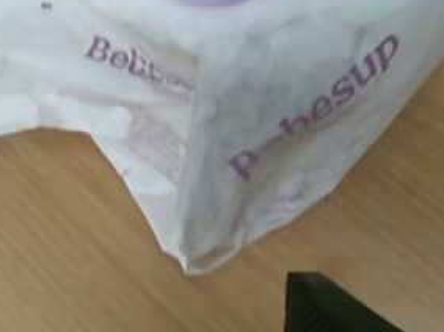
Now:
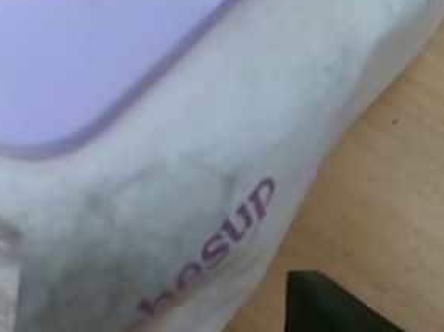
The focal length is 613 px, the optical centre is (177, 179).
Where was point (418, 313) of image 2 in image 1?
out of view
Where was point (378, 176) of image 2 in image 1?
out of view
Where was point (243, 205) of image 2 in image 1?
[369, 56]
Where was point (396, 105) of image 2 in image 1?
out of view
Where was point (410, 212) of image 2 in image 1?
out of view
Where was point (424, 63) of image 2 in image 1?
out of view
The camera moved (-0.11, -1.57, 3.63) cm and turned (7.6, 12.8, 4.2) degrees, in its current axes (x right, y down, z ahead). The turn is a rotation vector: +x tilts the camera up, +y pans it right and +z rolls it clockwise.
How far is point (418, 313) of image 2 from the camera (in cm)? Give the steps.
Same point in image 1: out of view, so can't triangulate
Depth ≈ 16.3 cm
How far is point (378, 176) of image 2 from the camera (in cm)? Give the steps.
Same point in image 1: out of view, so can't triangulate
Depth ≈ 18.2 cm
